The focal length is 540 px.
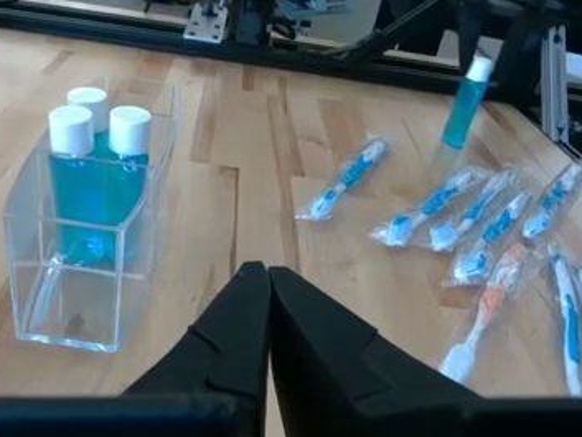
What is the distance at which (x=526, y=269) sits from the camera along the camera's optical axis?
37.8cm

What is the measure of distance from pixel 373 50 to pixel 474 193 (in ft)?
0.867

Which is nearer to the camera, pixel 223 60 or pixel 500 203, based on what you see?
pixel 500 203

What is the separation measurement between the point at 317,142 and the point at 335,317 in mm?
414

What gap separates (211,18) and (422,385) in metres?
0.624

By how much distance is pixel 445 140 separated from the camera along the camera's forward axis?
55.4 cm

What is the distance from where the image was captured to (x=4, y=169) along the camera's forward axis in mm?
337

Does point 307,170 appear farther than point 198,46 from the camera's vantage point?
No

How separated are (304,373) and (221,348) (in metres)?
0.016

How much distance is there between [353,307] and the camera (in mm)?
307

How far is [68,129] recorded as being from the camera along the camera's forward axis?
0.250 metres

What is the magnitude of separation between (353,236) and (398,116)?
0.265m

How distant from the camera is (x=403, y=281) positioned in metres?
0.339

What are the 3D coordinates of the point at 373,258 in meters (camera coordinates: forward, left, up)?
(0.352, -0.051, -0.025)

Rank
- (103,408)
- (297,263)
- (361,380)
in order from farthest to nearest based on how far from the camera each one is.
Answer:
1. (297,263)
2. (361,380)
3. (103,408)

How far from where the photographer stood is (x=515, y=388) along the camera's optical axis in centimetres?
28.6

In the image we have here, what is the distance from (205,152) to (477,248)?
0.695 feet

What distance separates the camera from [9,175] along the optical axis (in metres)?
0.331

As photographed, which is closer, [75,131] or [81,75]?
[75,131]

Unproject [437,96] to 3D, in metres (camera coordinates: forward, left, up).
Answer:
(0.680, -0.178, 0.151)

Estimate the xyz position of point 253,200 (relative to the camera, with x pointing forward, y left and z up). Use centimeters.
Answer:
(37.6, 2.8, 1.3)

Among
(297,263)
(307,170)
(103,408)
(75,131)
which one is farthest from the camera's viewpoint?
(307,170)

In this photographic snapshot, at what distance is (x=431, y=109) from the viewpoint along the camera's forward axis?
0.634 m
